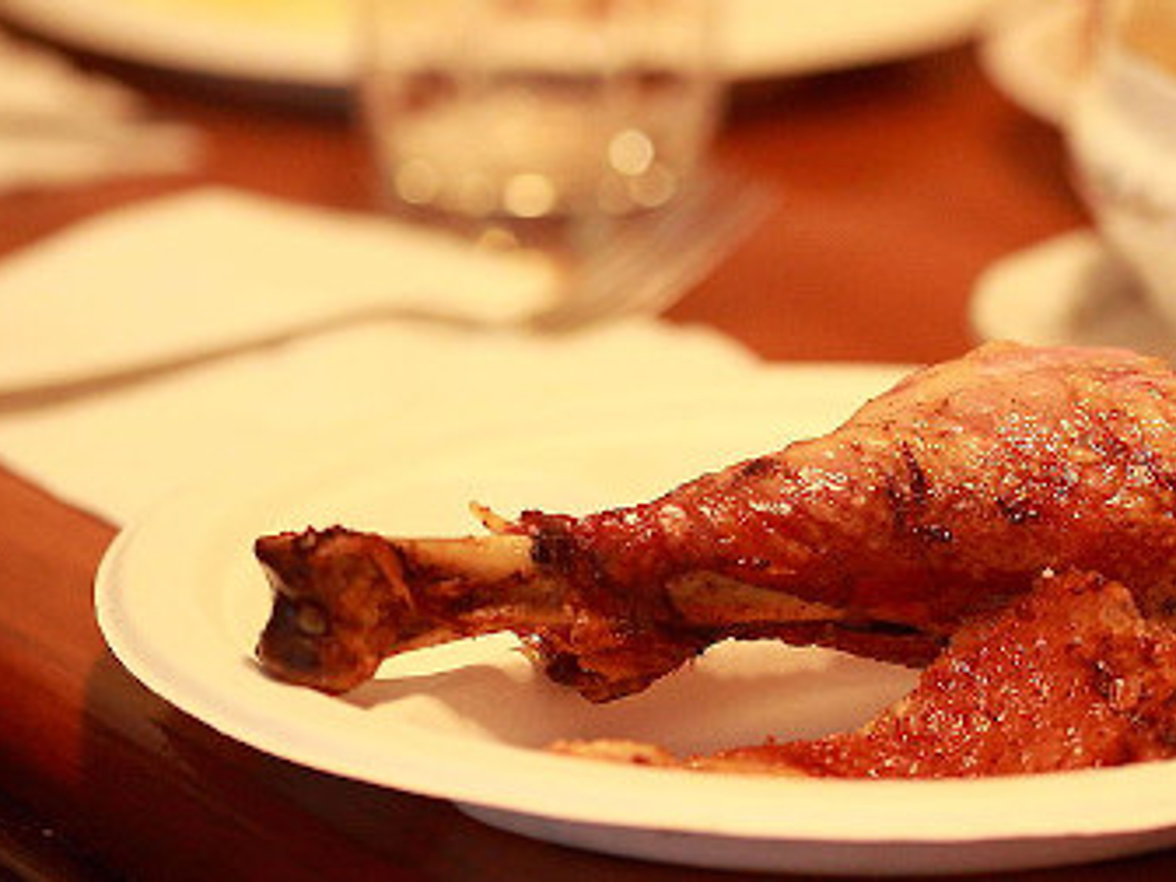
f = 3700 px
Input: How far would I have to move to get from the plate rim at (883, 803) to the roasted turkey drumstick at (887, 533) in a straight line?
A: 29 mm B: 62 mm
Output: B
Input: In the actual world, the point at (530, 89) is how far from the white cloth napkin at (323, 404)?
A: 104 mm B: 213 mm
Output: B
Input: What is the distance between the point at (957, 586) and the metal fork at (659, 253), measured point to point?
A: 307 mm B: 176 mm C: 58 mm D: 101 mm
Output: A
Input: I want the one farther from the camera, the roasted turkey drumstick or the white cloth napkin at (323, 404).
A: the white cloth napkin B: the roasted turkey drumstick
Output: A
